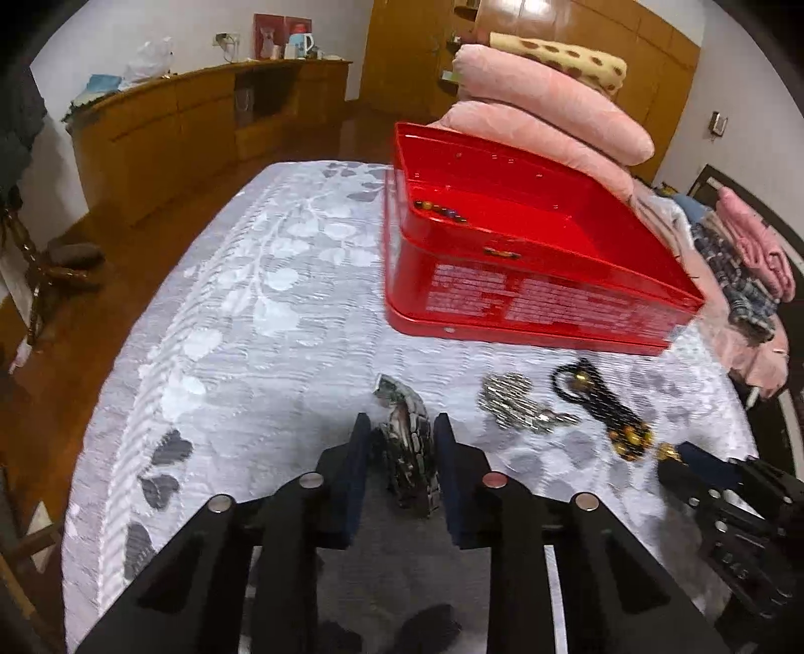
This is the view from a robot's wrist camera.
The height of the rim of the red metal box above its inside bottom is 67 millimetres.
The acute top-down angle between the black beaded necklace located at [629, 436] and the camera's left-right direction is 60°.
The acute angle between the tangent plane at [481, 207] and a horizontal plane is 1°.
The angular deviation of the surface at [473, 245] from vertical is 0°.
